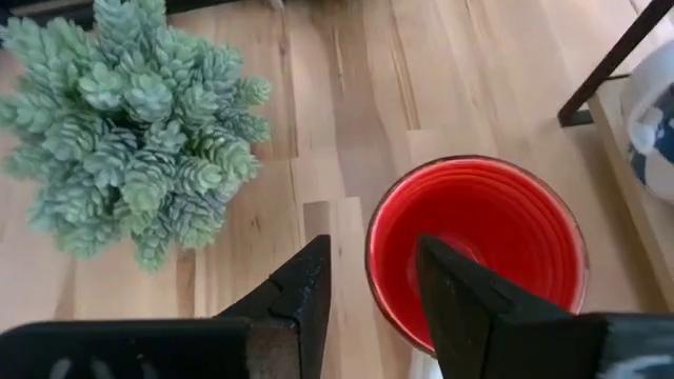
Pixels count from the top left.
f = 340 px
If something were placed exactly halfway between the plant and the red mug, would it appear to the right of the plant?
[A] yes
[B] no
[A]
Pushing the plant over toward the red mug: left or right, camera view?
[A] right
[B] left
[A]
